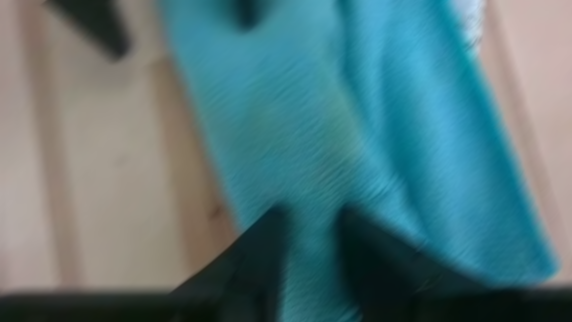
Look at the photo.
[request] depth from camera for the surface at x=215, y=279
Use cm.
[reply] 6.0
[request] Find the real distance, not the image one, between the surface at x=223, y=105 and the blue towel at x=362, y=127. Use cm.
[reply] 4.4
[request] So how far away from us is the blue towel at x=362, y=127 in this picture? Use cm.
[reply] 10.5
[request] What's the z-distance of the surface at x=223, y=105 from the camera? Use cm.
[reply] 10.6
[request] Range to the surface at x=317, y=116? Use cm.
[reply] 10.0
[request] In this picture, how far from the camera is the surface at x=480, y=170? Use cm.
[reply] 11.1
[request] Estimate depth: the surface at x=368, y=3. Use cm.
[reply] 11.1
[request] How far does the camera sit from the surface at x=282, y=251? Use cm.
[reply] 8.2
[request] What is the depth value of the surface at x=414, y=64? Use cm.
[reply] 11.2
